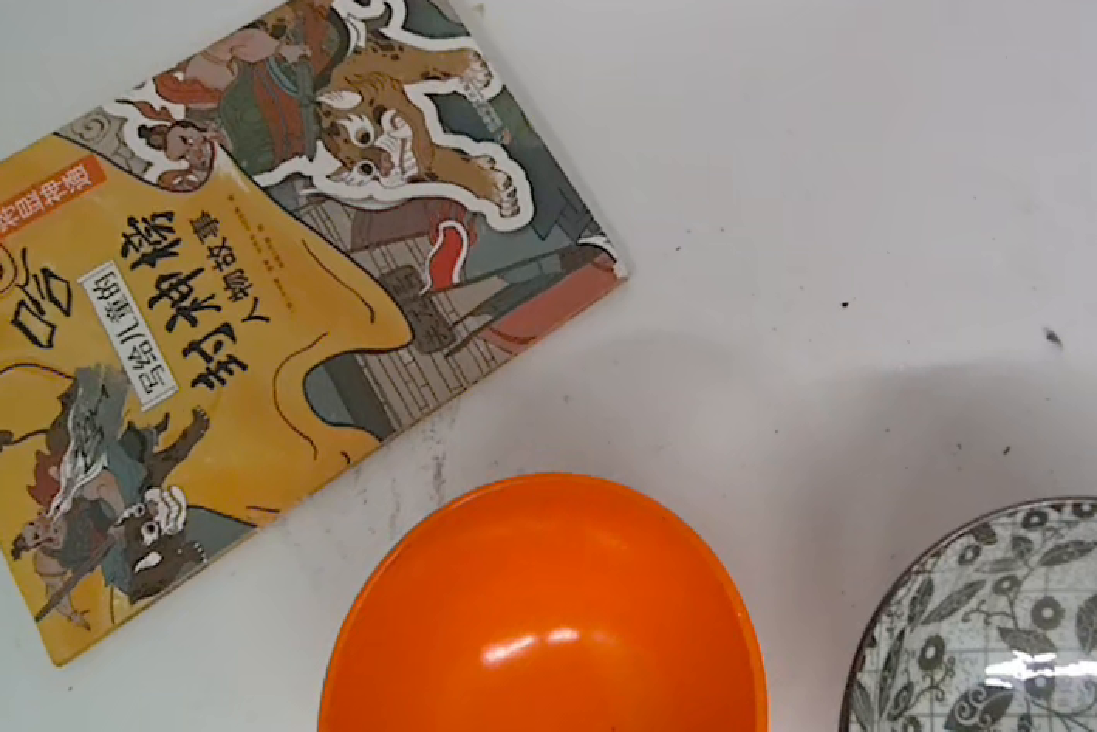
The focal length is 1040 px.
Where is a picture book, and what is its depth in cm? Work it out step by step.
Pixel: (194, 299)
Edges: (128, 89), (343, 471)
Size in the image = √((343 - 128)² + (471 - 89)²) = 438 px
True size ≈ 16.9 cm
Depth = focal length × true size / size in the image = 1040 × 16.9 / 438 = 40.1 cm
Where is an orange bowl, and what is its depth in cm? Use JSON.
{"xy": [545, 686], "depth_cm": 30.2}
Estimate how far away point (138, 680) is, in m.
0.35
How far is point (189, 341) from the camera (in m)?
0.38
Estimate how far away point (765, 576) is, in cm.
33.6
